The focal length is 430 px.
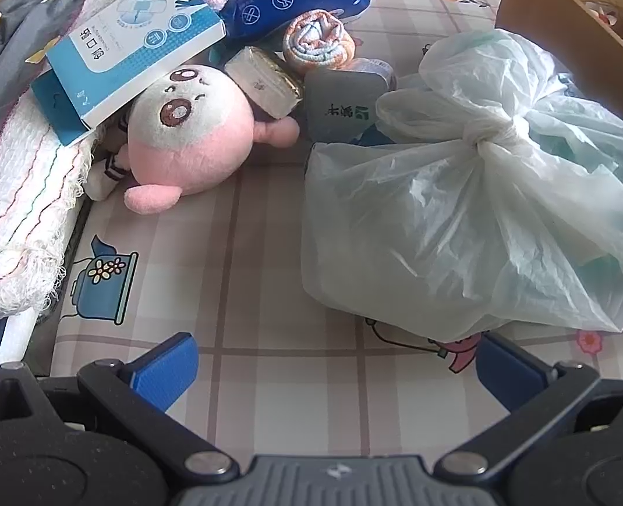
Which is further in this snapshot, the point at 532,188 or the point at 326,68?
the point at 326,68

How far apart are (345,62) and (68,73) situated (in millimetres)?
192

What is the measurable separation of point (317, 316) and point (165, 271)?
0.10 m

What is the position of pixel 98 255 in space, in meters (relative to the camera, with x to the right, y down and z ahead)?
(-0.143, 0.003, 0.268)

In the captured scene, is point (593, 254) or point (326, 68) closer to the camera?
point (593, 254)

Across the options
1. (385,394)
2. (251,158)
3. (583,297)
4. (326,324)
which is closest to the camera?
(583,297)

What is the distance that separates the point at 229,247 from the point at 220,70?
123 millimetres

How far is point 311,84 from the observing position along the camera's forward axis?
294 millimetres

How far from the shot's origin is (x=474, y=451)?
6.3 cm

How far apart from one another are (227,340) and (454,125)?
0.566 feet

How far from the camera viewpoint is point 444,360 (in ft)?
0.76

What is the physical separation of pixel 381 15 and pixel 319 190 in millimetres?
355

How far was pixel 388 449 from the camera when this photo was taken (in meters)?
0.20

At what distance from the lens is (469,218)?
7.62 inches

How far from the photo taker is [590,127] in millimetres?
201

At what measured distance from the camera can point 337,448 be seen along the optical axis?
207 millimetres

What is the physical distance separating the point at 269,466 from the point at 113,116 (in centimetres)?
29.9

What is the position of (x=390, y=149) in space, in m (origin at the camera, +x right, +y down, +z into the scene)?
(0.042, -0.055, 0.224)

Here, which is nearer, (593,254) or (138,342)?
(593,254)

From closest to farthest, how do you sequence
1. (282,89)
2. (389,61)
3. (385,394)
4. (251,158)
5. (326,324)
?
(385,394) → (326,324) → (282,89) → (251,158) → (389,61)

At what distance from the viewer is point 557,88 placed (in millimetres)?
223

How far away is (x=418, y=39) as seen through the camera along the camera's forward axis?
430mm

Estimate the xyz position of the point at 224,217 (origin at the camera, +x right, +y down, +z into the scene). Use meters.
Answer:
(-0.058, -0.023, 0.285)
